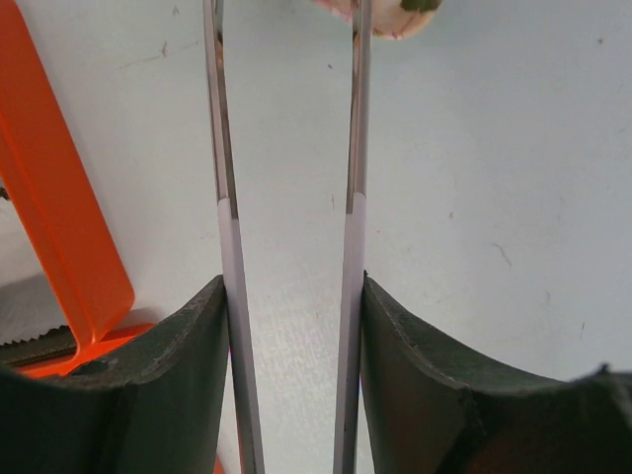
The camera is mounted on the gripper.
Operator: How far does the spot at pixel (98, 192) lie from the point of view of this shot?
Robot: Estimated at 10 in.
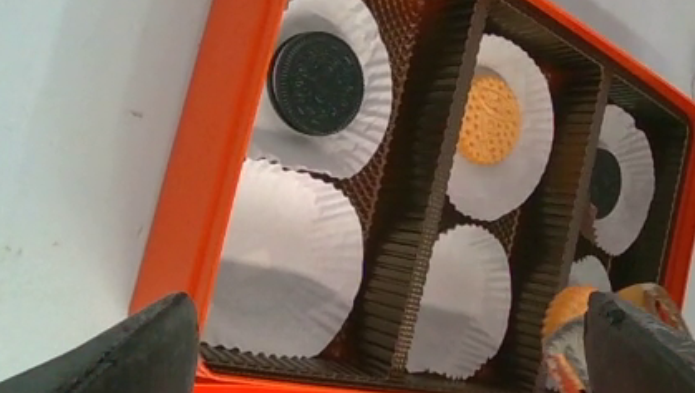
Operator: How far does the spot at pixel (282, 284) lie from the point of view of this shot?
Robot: Estimated at 13 in.
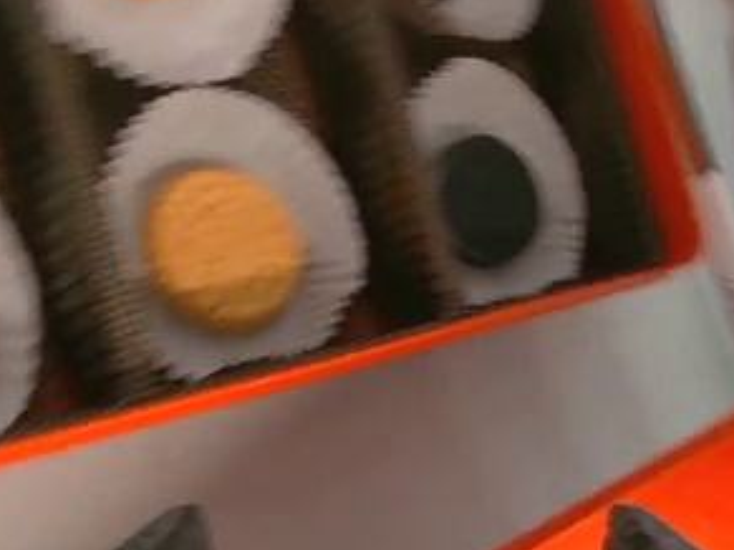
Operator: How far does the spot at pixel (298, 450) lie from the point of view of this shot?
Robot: Estimated at 13 in.
